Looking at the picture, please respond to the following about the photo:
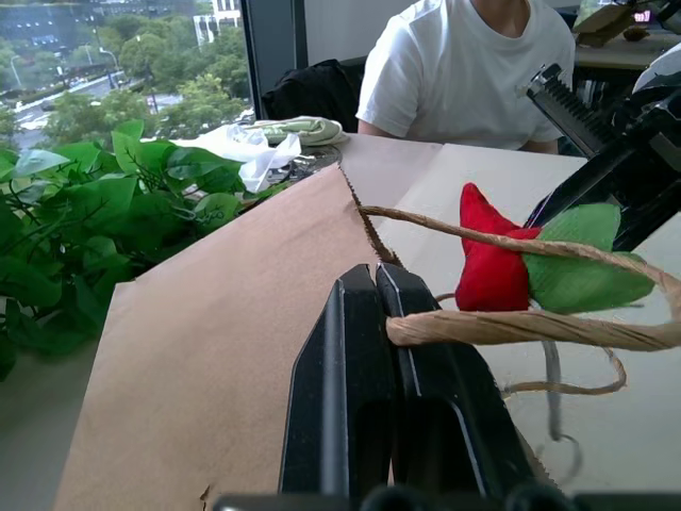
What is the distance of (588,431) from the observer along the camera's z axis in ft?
0.761

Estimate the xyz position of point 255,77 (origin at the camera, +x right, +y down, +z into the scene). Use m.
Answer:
(-0.212, -0.450, 1.036)

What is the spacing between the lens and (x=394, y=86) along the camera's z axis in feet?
2.678

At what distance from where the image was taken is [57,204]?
0.340 meters

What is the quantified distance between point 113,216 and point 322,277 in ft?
0.988

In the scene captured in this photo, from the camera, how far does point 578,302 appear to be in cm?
8.7

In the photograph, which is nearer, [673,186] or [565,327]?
[565,327]

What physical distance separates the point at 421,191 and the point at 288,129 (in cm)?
28.2

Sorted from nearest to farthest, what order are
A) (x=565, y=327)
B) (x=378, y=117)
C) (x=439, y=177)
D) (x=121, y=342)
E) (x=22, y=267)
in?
(x=565, y=327), (x=121, y=342), (x=22, y=267), (x=439, y=177), (x=378, y=117)

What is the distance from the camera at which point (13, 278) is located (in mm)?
294

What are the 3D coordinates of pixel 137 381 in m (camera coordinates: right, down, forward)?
(-0.073, 0.045, 0.149)

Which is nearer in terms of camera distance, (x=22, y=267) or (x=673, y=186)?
(x=673, y=186)

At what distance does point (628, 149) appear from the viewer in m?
0.148

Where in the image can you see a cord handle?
(511, 329)

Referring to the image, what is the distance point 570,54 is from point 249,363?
3.368 ft

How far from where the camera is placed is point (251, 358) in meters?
0.125

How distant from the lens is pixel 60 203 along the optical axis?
0.340m

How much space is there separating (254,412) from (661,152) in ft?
0.525
